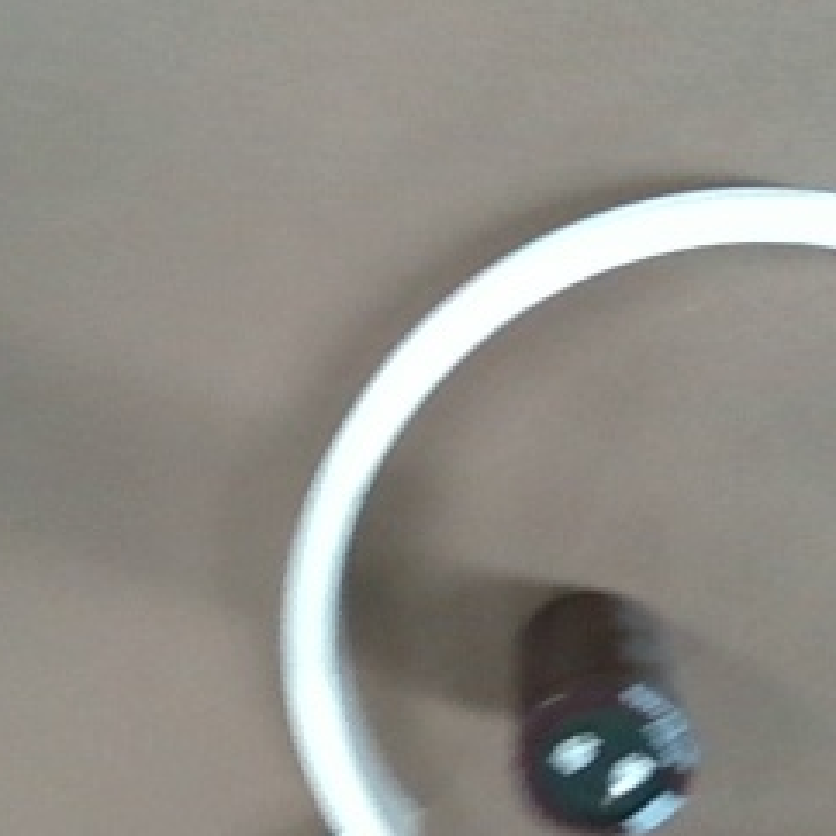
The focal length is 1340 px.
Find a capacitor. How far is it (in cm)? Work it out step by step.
Pixel: (606, 737)
Edges: (519, 713), (685, 713)
Span in the image = 685 - 519 = 166 px
Physical span: about 2.7 cm
Depth = focal length * physical span / span in the image = 1340 * 2.7 / 166 = 21.8 cm
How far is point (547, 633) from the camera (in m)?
0.250
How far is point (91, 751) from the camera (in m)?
0.285
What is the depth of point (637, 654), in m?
0.237
